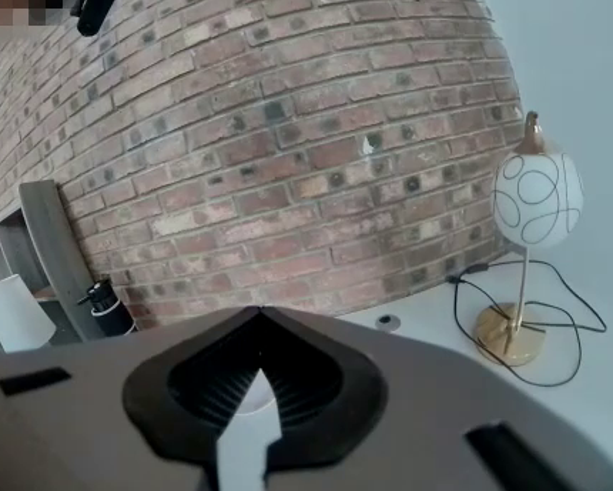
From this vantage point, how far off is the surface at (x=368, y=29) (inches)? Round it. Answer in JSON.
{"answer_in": 13}

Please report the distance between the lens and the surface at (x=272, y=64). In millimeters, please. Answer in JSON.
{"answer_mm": 348}

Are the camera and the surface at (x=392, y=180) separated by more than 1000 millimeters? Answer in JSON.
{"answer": false}

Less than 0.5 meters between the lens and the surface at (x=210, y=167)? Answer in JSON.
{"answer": true}

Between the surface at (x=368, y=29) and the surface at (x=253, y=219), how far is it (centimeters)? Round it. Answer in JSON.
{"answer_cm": 51}

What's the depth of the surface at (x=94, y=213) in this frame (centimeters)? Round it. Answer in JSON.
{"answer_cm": 42}

